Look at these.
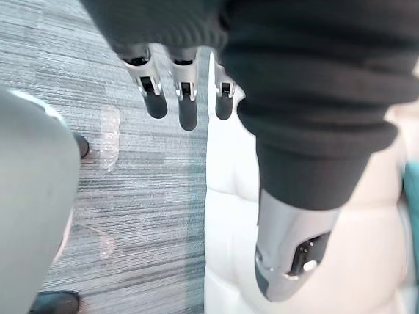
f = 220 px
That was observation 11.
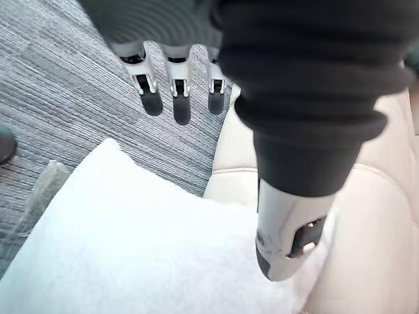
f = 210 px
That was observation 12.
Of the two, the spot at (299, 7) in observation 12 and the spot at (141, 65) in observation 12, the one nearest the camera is the spot at (299, 7) in observation 12.
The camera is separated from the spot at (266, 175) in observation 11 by 65 mm.
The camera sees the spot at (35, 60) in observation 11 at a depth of 520 mm.
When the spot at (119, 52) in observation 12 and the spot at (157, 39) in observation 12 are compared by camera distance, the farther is the spot at (119, 52) in observation 12.
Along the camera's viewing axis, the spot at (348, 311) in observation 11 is 330 mm out.
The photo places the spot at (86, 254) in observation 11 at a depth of 538 mm.
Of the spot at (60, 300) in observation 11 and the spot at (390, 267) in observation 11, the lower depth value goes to the spot at (390, 267) in observation 11.
